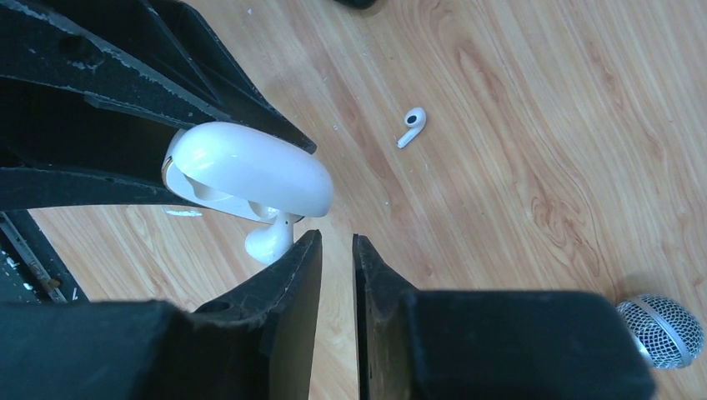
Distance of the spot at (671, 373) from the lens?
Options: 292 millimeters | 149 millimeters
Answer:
292 millimeters
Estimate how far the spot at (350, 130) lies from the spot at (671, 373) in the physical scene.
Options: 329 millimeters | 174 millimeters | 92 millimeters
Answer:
329 millimeters
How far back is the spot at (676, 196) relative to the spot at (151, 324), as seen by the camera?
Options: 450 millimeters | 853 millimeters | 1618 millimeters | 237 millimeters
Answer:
237 millimeters
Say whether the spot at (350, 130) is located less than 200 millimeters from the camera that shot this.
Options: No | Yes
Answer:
No
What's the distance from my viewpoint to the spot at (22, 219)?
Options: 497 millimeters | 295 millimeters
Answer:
295 millimeters
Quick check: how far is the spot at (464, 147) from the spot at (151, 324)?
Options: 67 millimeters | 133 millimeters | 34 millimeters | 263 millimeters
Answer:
263 millimeters
